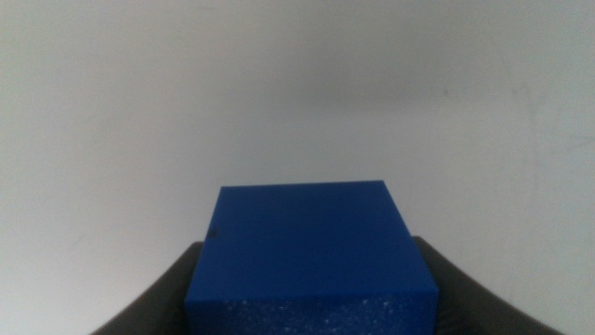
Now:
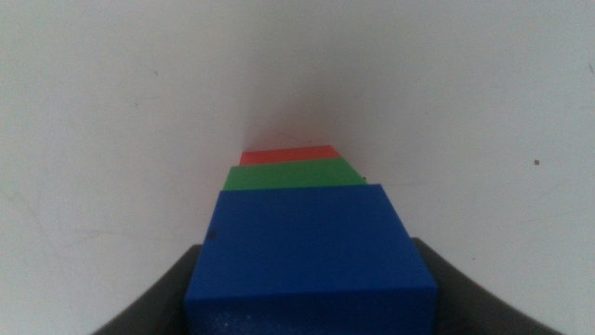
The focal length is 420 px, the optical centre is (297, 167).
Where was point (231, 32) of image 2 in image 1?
out of view
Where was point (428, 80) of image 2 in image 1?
out of view
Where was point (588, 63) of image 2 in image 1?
out of view
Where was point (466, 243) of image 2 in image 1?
out of view
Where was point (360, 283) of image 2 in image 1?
on the gripper
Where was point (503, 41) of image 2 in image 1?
out of view
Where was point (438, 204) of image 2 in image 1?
out of view
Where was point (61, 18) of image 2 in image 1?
out of view
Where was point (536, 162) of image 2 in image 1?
out of view
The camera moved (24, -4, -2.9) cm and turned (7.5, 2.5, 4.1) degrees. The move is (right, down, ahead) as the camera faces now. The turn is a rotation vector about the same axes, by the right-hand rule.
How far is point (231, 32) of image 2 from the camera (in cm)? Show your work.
Match in image 1: out of view, so can't triangulate
Depth: about 21.3 cm
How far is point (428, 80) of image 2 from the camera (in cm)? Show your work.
Match in image 1: out of view, so can't triangulate
Depth: about 23.3 cm
